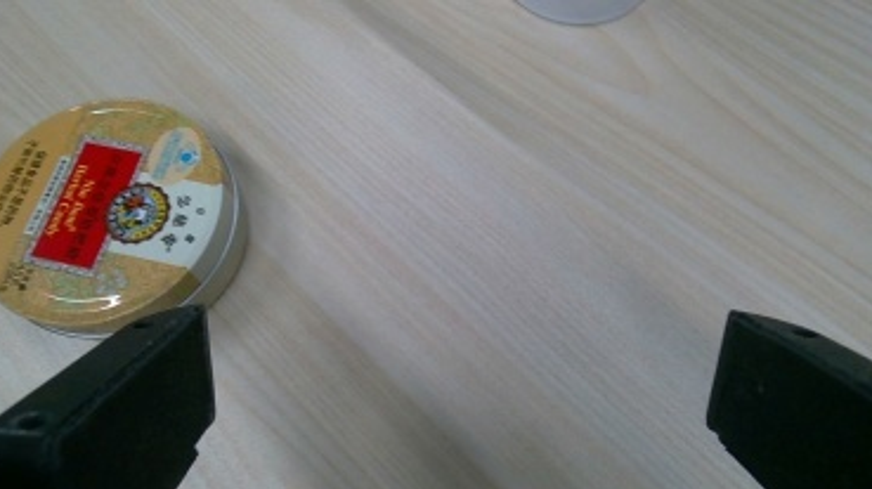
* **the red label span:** 0.037 m.
